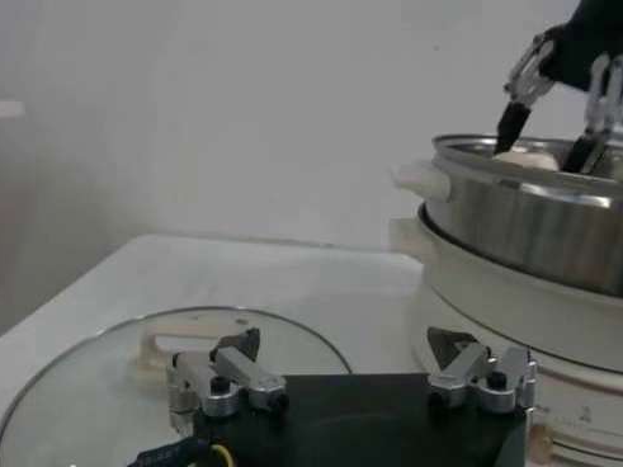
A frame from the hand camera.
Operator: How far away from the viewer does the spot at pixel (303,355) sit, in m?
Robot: ~0.419 metres.
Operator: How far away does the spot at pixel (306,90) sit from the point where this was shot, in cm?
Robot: ~63.4 centimetres.
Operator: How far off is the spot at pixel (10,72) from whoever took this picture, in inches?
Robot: ~25.8 inches.
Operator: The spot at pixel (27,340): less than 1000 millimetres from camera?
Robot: Yes.
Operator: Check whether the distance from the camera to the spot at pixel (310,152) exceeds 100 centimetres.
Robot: No.
